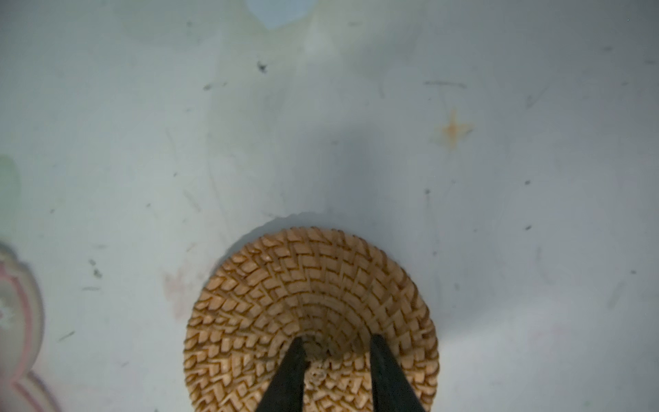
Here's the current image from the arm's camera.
What's the range from the camera to the point at (247,350), in mm? Answer: 94 mm
Need depth of the point at (577,262) from the camera. (in mm) Answer: 95 mm
Distance from the point at (247,350) to the point at (575,118), in mm? Answer: 158 mm
At what distance from the camera does the point at (575,118) appear, in mm? Answer: 93 mm
Tell me the distance from the viewpoint to the point at (244,303). (in mm) Answer: 94 mm
How far back from the lens is the point at (496,115), in mm? Answer: 94 mm
At what distance from the camera does the point at (91,73) appear, in mm? Answer: 101 mm
